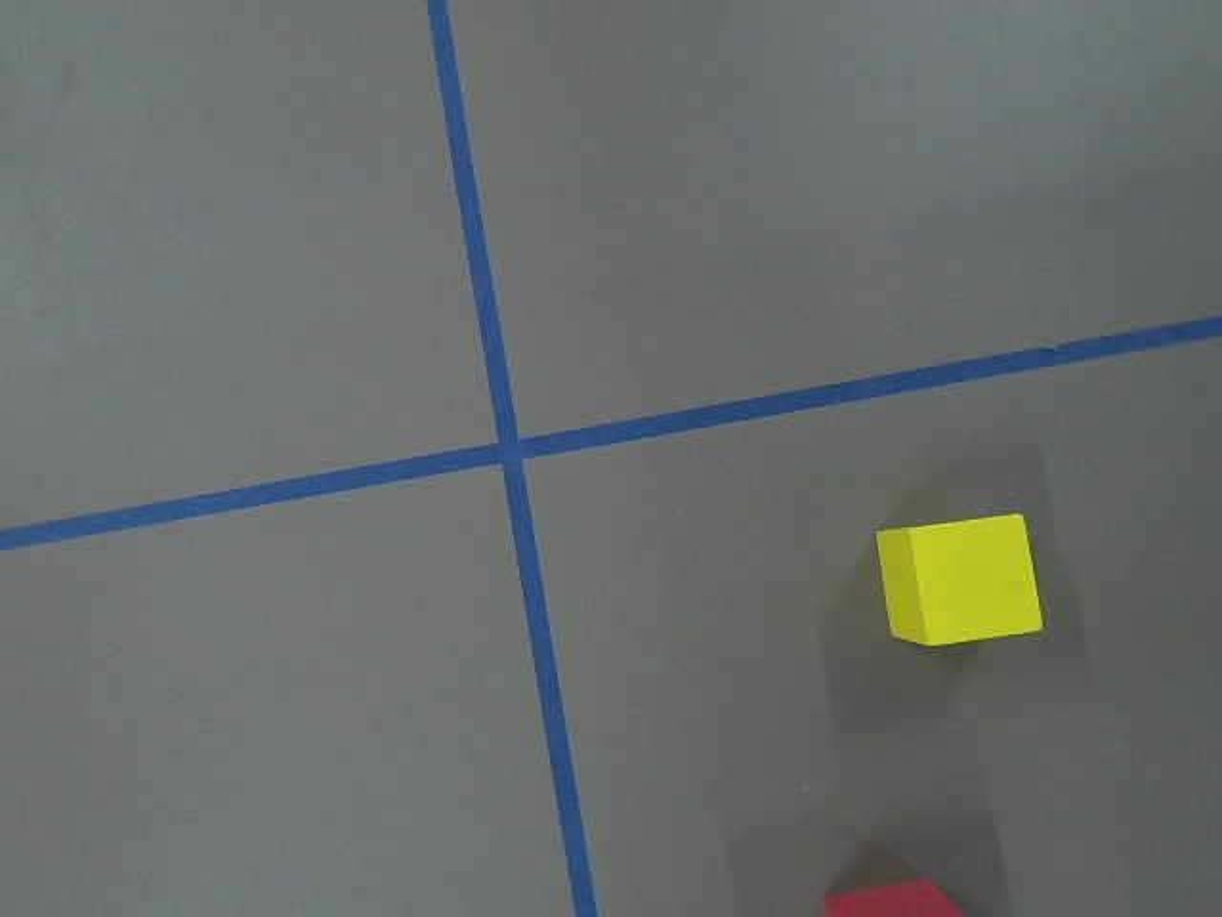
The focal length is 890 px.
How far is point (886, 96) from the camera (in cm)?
44.0
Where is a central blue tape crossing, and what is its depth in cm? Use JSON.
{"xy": [545, 640], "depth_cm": 41.8}
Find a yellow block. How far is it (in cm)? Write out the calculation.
Pixel: (957, 577)
Edges: (884, 591), (1031, 571)
Size in the image = √((1031 - 884)² + (591 - 571)²) = 148 px
True size ≈ 6.4 cm
Depth = focal length · true size / size in the image = 890 · 6.4 / 148 = 38.5 cm
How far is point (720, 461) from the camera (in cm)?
42.5
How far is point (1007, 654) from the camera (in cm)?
41.5
